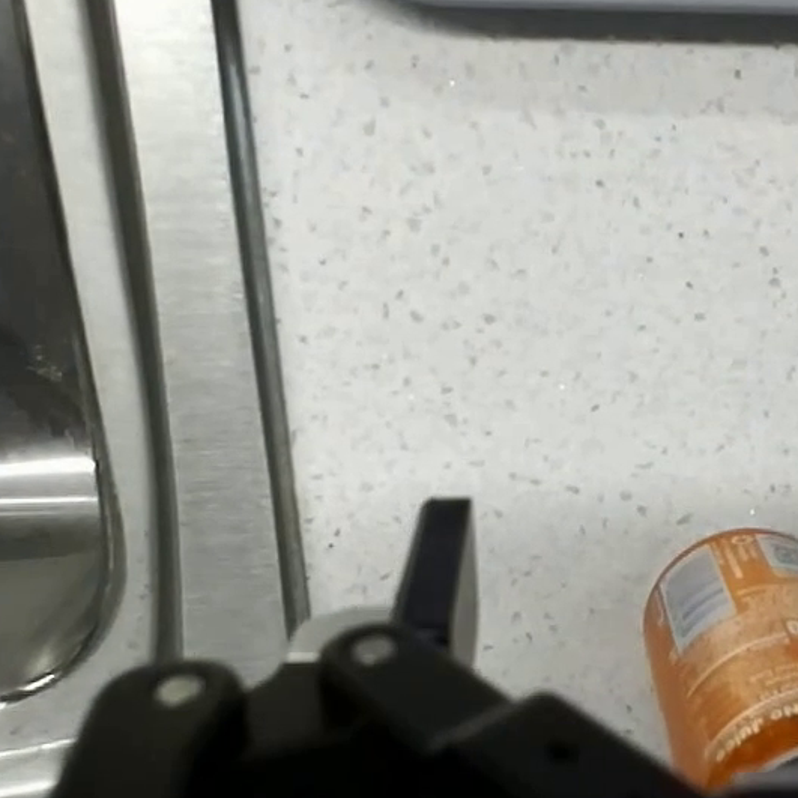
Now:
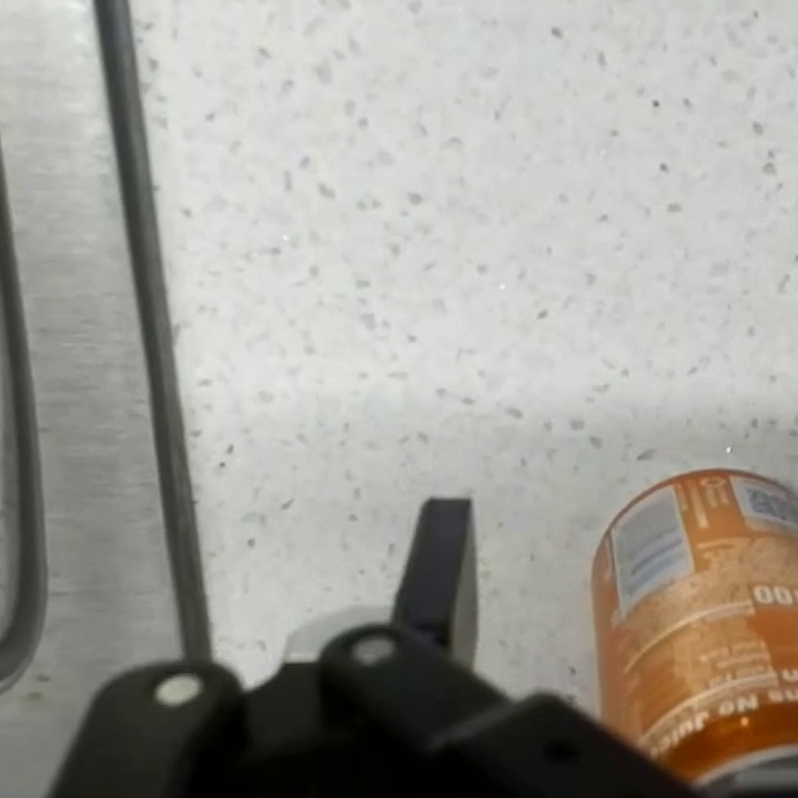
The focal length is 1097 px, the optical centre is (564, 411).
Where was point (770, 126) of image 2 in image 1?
[773, 249]
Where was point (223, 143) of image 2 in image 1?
[332, 282]
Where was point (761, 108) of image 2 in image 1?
[765, 235]
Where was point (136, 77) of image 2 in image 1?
[263, 234]
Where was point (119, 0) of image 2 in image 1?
[250, 175]
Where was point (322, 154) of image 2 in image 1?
[413, 287]
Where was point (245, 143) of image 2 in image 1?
[351, 282]
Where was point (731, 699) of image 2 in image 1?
[779, 708]
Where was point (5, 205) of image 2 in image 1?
[156, 340]
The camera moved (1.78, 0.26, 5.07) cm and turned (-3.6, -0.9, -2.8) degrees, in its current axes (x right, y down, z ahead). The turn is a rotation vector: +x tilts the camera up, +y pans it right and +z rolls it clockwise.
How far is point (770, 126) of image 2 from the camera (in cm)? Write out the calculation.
Same point in image 1: (773, 249)
Lens distortion: small
With the camera's turn undone = (773, 249) rotated by (3.6, 0.9, 2.8) degrees = (803, 188)
Parallax in y = 188 - 126 = 62 px
Pixels from centre = 188 - 411 = -223 px
Depth = (focal length * move down - pixels from centre * move ahead) / parallax = (1097 * 0.26 - (-223) * 5.07) / 62 = (285.22 - (-1130.61)) / 62 = 1415.83 / 62 = 22.8 cm
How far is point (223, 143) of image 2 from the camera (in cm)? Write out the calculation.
Same point in image 1: (332, 282)
Lens distortion: small
With the camera's turn undone = (332, 282) rotated by (3.6, 0.9, 2.8) degrees = (356, 201)
Parallax in x = 356 - 223 = 133 px
Pixels from centre = 356 - 564 = -208 px
Depth = (focal length * move right - pixels from centre * move ahead) / parallax = (1097 * 1.78 - (-208) * 5.07) / 133 = (1952.66 - (-1054.56)) / 133 = 3007.22 / 133 = 22.6 cm
